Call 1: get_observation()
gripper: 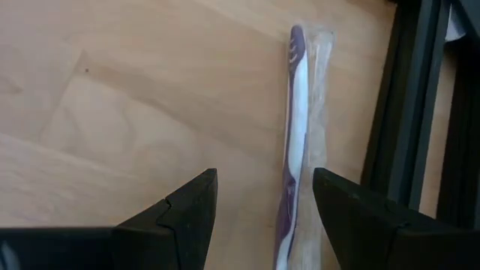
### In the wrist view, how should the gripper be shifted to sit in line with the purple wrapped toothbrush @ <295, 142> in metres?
right: 0.016 / up: 0.010

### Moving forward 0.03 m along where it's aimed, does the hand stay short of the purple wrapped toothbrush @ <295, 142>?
No.

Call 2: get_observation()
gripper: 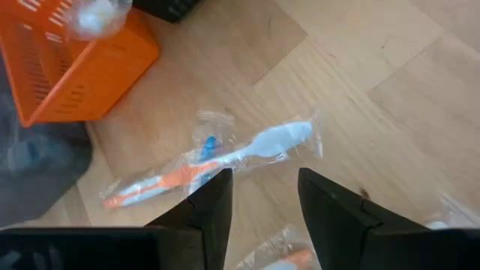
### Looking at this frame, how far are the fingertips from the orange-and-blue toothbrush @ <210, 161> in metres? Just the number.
0.060

